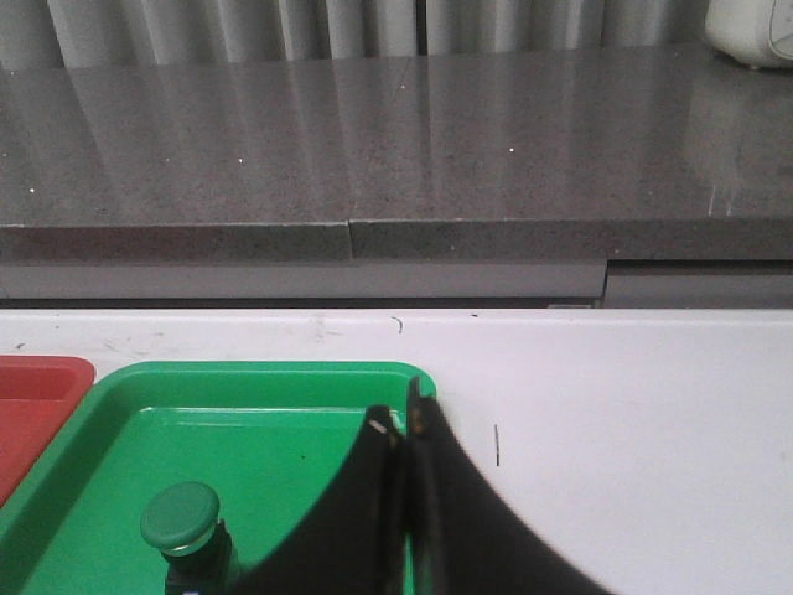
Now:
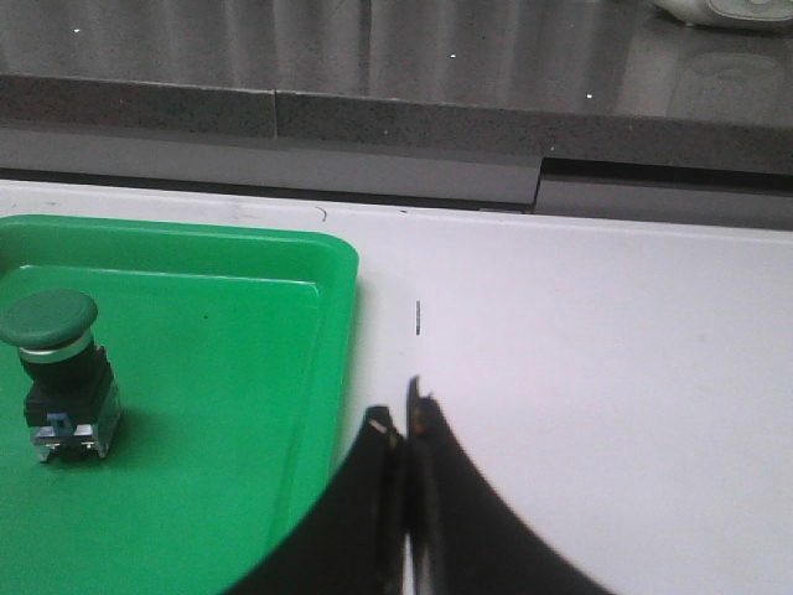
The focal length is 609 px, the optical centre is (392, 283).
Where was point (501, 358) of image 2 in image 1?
[579, 490]
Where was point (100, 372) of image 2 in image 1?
[223, 547]
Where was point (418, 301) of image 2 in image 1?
[495, 425]
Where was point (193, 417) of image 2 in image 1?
hidden
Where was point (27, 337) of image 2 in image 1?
[168, 539]
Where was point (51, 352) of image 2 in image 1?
[186, 546]
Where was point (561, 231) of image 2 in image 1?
[632, 327]
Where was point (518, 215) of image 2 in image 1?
[587, 310]
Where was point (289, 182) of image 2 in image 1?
[365, 293]
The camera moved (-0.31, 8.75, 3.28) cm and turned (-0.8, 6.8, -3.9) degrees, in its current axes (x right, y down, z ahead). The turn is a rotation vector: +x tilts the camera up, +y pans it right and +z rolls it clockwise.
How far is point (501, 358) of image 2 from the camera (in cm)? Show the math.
Same point in image 1: (579, 490)
Lens distortion: small
Without the rotation = (579, 490) rotated by (0.8, -6.8, 3.9) degrees = (488, 485)
Parallax in y = 485 − 358 = 127 px
Pixels from centre = 485 − 283 = 202 px
Depth = (focal length × move down − pixels from centre × move ahead) / parallax = (609 × 8.75 − 202 × 3.28) / 127 = (5328.75 − 662.56) / 127 = 4666.19 / 127 = 36.7 cm
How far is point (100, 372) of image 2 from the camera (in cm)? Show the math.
Same point in image 1: (223, 547)
Lens distortion: small
Without the rotation = (223, 547) rotated by (0.8, -6.8, 3.9) degrees = (125, 533)
Parallax in y = 533 − 372 = 161 px
Pixels from centre = 533 − 283 = 250 px
Depth = (focal length × move down − pixels from centre × move ahead) / parallax = (609 × 8.75 − 250 × 3.28) / 161 = (5328.75 − 820) / 161 = 4508.75 / 161 = 28.0 cm
